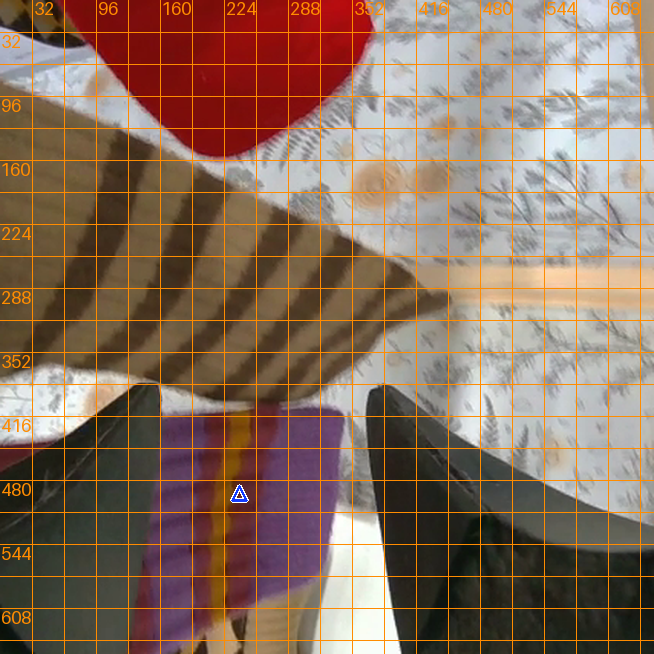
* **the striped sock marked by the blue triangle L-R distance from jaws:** left: 9 mm
